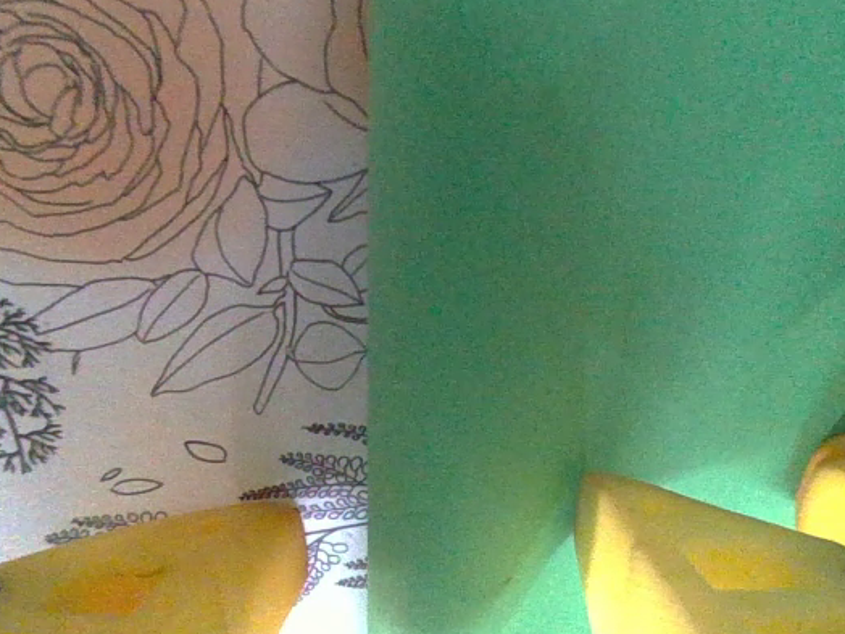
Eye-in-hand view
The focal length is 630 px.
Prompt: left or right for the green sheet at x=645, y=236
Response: Right.

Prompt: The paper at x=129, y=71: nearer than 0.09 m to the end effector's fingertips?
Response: Yes.

